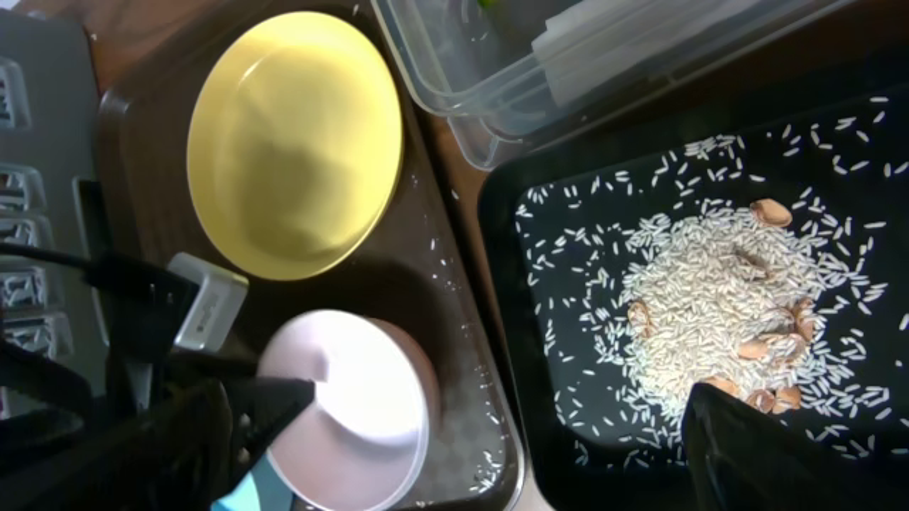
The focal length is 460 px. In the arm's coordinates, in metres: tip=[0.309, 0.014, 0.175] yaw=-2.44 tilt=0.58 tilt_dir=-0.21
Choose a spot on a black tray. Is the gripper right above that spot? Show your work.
Black tray: at (828, 94)
Going straight down, the gripper lands at: (571, 322)
Offset right in the image ≈ 0.120 m
Offset up in the image ≈ 0.114 m
Image right, in the arm's axes = (cos(yaw), sin(yaw)) = (cos(-2.44), sin(-2.44)) = (-0.764, -0.645)
Image up, in the arm's axes = (-sin(yaw), cos(yaw)) = (0.645, -0.764)
Move = offset right × image right + offset up × image up = 0.120 × (-0.764, -0.645) + 0.114 × (0.645, -0.764) = (-0.018, -0.164) m
Goal = tip + move = (0.309, 0.014) + (-0.018, -0.164) = (0.291, -0.150) m
Distance to move = √((-0.018)² + (-0.164)²) = 0.165 m
Lined up (within 0.02 m)? 0.165 ≥ 0.02, so no
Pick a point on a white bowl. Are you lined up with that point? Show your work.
White bowl: at (348, 452)
Going straight down, the gripper lands at: (571, 322)
Offset right in the image ≈ -0.144 m
Offset up in the image ≈ -0.093 m
Image right, in the arm's axes = (cos(yaw), sin(yaw)) = (cos(-2.44), sin(-2.44)) = (-0.764, -0.645)
Image up, in the arm's axes = (-sin(yaw), cos(yaw)) = (0.645, -0.764)
Move = offset right × image right + offset up × image up = -0.144 × (-0.764, -0.645) + (-0.093) × (0.645, -0.764) = (0.050, 0.164) m
Goal = tip + move = (0.309, 0.014) + (0.050, 0.164) = (0.359, 0.178) m
Distance to move = √(0.050² + 0.164²) = 0.171 m
Lined up (within 0.02 m)? 0.171 ≥ 0.02, so no
